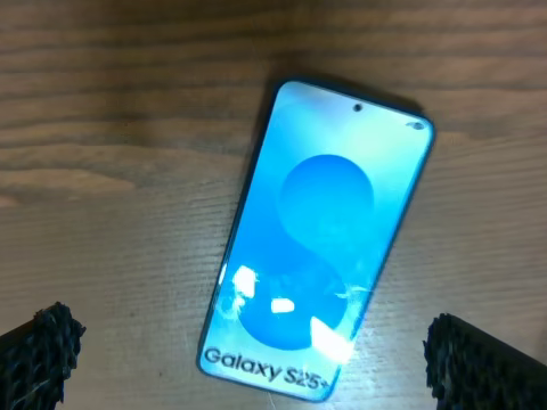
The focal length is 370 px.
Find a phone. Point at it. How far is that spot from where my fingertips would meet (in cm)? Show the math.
Where the fingertips would meet: pixel (250, 336), depth: about 9.5 cm
Phone: pixel (343, 149), depth: about 16.5 cm
Forward = object depth - fingertip depth = 16.5 - 9.5 = 7.0 cm
Right of the fingertips: about 4.1 cm
Down from the fingertips: about -5.8 cm
Straight-line distance = sqrt(forward^2 + right^2 + down^2) = sqrt(7.0^2 + 4.1^2 + (-5.8)^2) = 10.0 cm
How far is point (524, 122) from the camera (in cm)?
17.0
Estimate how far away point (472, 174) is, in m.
0.176
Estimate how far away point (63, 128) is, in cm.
17.3
